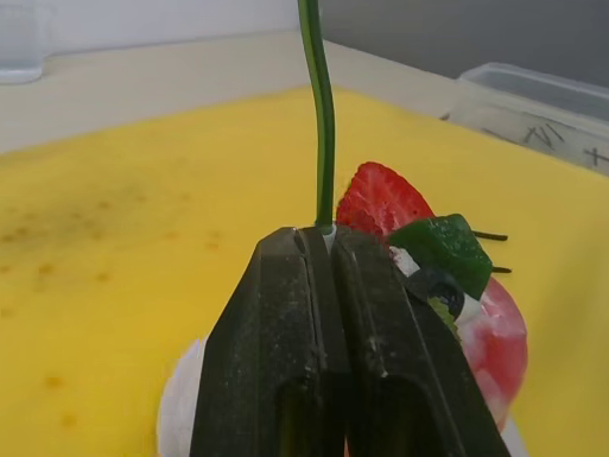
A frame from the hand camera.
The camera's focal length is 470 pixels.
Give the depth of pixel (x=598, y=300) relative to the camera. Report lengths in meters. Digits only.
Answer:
0.275
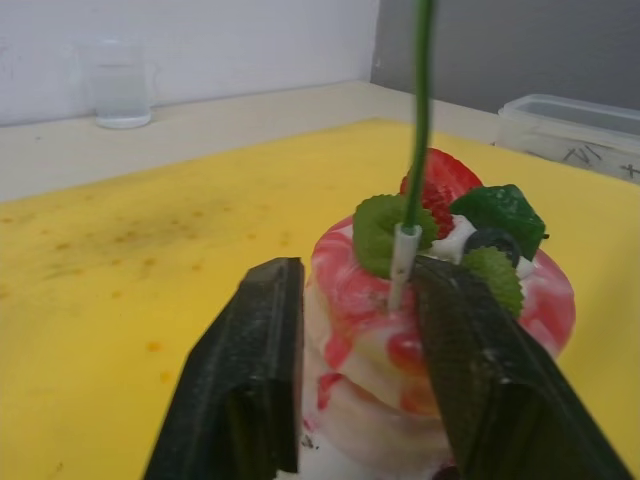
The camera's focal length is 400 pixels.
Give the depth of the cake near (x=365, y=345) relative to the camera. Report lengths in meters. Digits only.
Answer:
0.101
